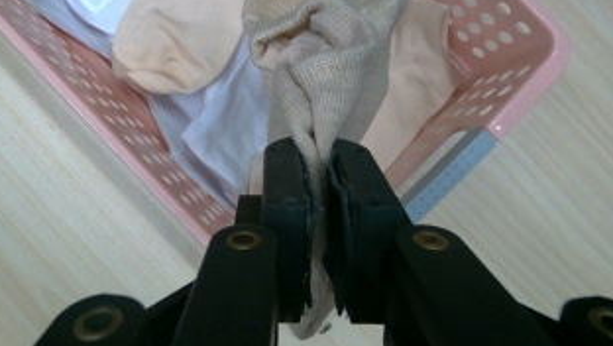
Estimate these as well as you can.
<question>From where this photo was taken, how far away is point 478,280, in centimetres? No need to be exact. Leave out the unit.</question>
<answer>6</answer>
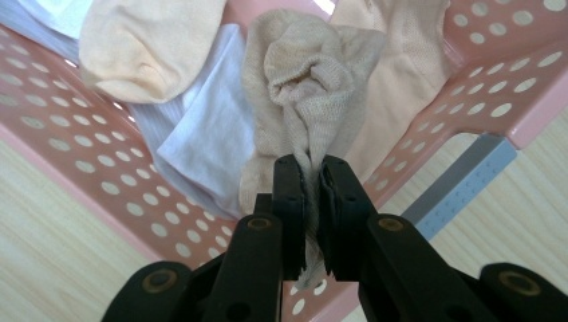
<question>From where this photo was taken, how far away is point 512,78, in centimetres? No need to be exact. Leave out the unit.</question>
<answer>14</answer>
